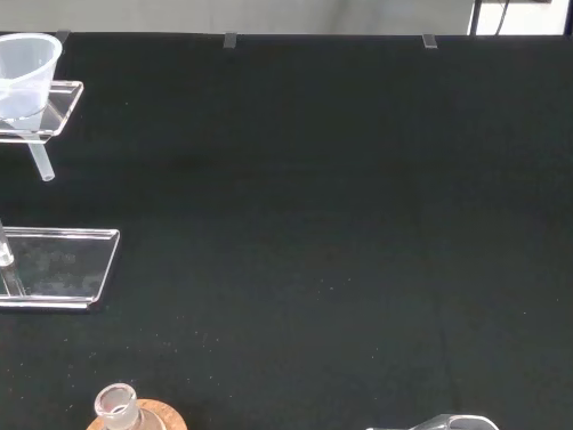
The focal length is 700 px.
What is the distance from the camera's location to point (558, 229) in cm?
73.3

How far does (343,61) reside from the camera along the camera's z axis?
3.276ft

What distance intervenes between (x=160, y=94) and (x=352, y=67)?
27.0 cm

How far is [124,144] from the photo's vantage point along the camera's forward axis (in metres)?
0.840

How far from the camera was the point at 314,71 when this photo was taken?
38.41 inches

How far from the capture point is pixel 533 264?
0.694 m

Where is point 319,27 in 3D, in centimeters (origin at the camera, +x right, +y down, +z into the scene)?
(6.8, -39.3, 145.2)

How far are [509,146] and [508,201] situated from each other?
0.106 m

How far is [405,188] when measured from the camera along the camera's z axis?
781 mm

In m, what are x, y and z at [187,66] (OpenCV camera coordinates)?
(-0.138, -0.209, 0.980)

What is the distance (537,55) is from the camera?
1.012 m

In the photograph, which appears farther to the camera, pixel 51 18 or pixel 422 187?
pixel 51 18

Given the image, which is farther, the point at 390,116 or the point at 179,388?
the point at 390,116

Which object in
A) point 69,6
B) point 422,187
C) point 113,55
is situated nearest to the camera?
point 422,187

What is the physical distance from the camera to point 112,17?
1.402 metres

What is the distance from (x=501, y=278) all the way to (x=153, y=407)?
0.351 m

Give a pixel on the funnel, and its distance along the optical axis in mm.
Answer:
(5, 76), 573 mm

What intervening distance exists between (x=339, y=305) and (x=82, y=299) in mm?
237
